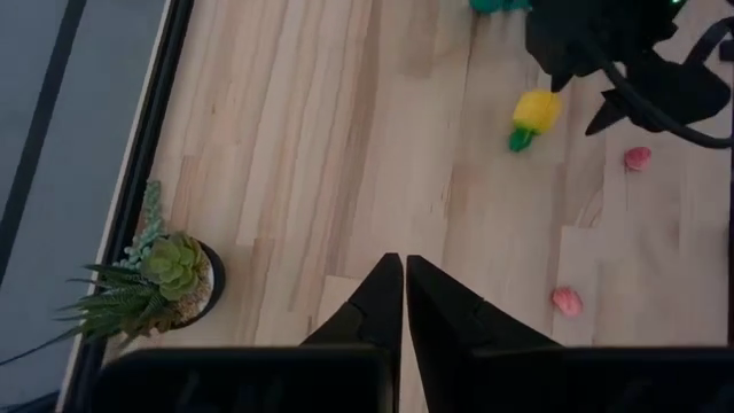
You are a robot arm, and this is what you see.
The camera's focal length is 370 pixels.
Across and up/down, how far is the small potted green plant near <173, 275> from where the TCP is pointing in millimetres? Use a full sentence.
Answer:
For the TCP to aim directly at the small potted green plant near <173, 275>, the required in-plane correction is 213 millimetres to the left and 138 millimetres down.
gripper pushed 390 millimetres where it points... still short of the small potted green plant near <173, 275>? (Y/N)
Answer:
N
